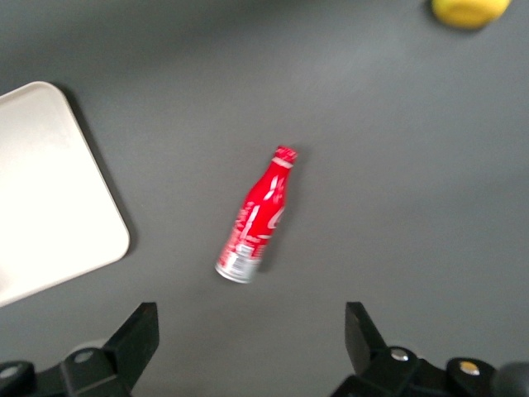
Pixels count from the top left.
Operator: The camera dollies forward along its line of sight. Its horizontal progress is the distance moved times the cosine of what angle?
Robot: approx. 82 degrees
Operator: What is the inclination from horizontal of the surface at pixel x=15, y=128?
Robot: approx. 0 degrees
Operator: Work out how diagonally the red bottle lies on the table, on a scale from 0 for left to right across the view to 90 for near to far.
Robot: approx. 66 degrees
